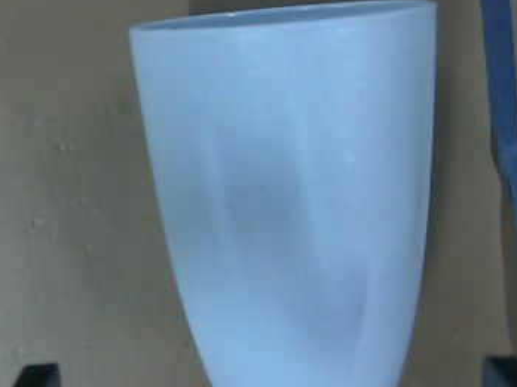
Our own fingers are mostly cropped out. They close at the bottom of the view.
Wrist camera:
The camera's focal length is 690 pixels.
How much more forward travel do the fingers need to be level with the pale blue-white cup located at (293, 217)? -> 0.010 metres
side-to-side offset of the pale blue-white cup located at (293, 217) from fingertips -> right: 0.007 metres
